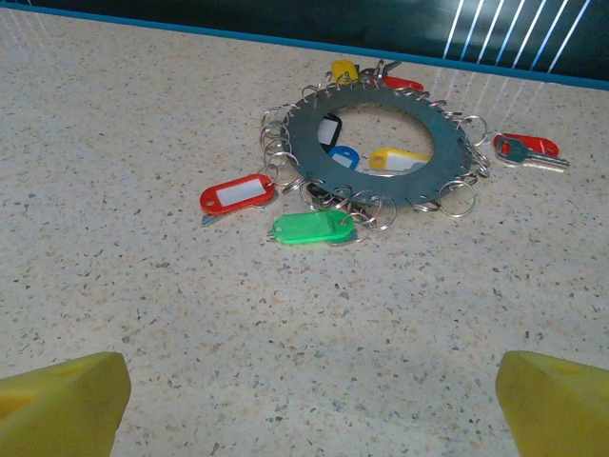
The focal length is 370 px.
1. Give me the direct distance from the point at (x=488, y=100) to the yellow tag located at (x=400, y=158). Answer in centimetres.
13.4 centimetres.
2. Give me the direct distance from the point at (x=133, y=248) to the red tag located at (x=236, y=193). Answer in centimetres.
7.0 centimetres.
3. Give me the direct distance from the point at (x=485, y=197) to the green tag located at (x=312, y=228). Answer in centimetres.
12.3 centimetres.
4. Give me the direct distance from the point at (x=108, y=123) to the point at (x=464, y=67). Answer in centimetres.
34.3 centimetres.
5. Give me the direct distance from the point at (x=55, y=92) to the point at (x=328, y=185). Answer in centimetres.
25.4 centimetres.
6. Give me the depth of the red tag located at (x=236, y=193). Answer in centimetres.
24.0 centimetres.
